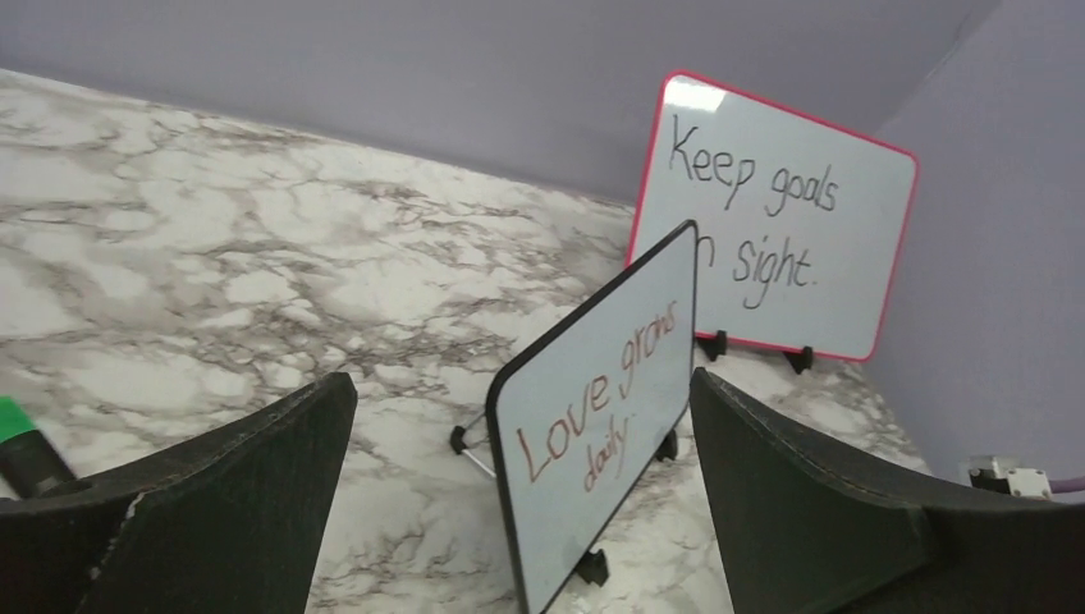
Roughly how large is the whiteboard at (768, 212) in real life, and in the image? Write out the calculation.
Actual size ≈ 29.5 cm
Opposite edges: (737, 341), (794, 111)
Size in the image = √((794 − 737)² + (341 − 111)²) = 237 px
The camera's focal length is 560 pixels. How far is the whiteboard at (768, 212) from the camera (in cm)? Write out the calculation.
Depth = focal length × actual size ÷ size in the image = 560 × 29.5 ÷ 237 = 69.7 cm
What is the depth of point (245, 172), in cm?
57.7
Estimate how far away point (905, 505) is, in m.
0.06
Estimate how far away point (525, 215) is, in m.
0.74
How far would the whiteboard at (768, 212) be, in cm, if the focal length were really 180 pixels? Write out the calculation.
Depth = focal length × actual size ÷ size in the image = 180 × 29.5 ÷ 237 = 22.4 cm
